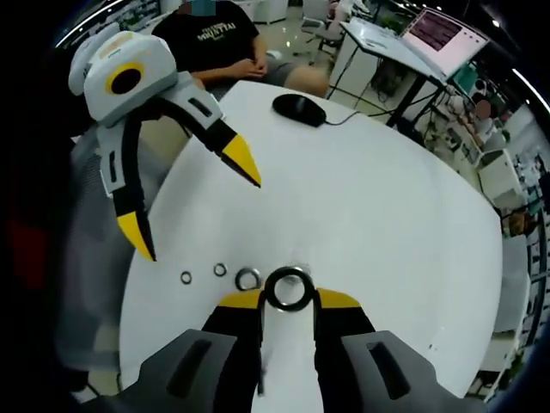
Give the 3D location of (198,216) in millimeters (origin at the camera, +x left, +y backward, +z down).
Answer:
(120, -248, 8)

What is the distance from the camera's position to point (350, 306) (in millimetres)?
79

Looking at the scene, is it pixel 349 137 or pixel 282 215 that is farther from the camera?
pixel 349 137

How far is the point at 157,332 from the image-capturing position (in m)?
0.181

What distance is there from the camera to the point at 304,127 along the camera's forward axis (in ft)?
1.062

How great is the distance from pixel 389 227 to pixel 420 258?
9.7 cm

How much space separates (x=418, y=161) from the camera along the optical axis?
340 millimetres

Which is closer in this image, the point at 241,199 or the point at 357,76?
the point at 241,199

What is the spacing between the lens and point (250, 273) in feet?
0.754

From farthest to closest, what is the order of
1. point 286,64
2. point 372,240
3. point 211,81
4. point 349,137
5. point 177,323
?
point 286,64
point 211,81
point 349,137
point 372,240
point 177,323

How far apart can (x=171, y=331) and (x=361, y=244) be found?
12.45 inches

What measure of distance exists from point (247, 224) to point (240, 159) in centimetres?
12.5

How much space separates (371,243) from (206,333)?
267 millimetres

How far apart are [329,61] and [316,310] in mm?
2732

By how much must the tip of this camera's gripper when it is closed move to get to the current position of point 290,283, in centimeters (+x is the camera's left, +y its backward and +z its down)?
(-0.7, -10.5, 3.5)

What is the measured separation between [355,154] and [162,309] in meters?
0.417

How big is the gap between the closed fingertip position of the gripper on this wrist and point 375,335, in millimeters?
82

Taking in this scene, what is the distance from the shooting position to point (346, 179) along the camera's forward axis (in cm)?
29.3

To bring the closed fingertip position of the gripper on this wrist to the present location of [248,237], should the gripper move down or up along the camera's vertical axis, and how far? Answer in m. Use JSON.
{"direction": "up", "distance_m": 0.025}

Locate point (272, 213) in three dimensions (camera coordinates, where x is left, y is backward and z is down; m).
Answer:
(0.012, -0.260, 0.004)

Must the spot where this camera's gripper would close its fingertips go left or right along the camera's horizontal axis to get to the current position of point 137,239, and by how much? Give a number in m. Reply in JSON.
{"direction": "left", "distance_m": 0.123}

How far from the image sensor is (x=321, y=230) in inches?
10.22

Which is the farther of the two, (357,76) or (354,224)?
(357,76)

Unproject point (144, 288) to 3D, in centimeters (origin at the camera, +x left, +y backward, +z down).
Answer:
(20.7, -20.1, 11.8)

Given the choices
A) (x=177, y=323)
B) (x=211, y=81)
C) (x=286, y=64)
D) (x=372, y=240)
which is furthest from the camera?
(x=286, y=64)

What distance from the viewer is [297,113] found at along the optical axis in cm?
31.3

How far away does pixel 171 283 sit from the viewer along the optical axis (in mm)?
211
